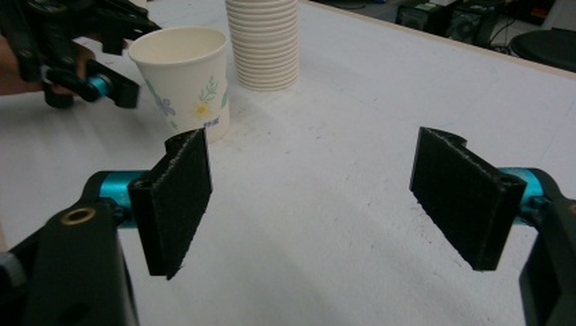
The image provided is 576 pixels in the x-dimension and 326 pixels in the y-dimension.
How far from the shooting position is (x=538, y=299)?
0.212ft

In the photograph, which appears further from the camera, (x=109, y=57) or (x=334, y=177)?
(x=109, y=57)

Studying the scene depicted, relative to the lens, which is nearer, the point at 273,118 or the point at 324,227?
the point at 324,227

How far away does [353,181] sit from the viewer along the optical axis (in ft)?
0.734

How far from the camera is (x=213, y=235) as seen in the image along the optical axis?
19.3 cm

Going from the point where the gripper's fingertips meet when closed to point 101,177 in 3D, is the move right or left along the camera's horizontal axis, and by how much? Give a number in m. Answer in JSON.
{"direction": "left", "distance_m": 0.062}

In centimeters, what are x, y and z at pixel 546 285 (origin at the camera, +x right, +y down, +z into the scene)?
(5.5, 2.6, 6.3)

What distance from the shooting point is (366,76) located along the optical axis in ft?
1.122

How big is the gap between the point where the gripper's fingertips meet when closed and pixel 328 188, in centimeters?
11.0

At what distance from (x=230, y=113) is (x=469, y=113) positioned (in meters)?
0.233

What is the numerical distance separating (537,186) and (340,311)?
11.4 centimetres

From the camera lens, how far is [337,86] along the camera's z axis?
0.327 meters

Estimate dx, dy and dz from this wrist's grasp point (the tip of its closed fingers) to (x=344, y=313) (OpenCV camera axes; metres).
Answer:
(0.021, 0.073, 0.044)

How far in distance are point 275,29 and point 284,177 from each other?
151 millimetres

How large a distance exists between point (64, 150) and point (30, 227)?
8.4 centimetres

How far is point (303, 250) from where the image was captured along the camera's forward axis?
0.183 m

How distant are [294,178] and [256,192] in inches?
1.23

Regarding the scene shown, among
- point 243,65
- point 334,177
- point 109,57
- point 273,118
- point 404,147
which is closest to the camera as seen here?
point 334,177

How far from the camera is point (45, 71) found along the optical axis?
21.5cm

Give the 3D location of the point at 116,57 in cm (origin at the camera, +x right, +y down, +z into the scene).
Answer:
(-23.4, -14.3, 40.0)

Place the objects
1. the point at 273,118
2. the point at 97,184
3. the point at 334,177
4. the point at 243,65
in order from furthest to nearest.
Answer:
1. the point at 243,65
2. the point at 273,118
3. the point at 334,177
4. the point at 97,184

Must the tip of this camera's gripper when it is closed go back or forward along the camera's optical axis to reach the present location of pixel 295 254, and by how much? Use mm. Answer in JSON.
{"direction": "forward", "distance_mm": 69}

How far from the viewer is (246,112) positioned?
0.295m

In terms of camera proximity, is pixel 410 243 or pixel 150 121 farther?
pixel 150 121

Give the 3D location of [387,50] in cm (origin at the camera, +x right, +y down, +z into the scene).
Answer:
(13.3, -14.9, 39.1)

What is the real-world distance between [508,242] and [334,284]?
0.376 ft

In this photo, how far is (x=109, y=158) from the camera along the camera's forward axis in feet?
0.823
